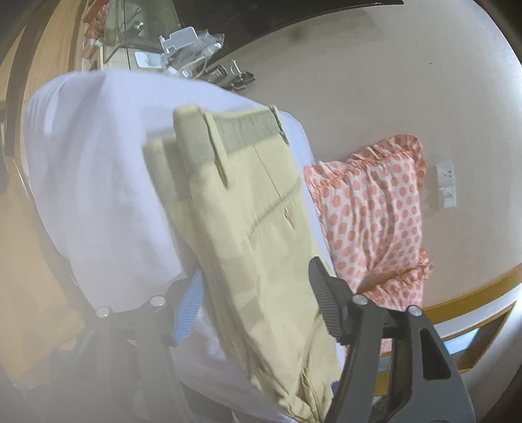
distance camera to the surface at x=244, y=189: 5.7 inches
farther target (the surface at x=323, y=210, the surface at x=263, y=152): the surface at x=323, y=210
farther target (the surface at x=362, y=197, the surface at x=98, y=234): the surface at x=362, y=197
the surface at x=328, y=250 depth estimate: 19.6 inches
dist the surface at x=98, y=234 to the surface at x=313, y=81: 27.7 inches
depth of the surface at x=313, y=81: 21.7 inches
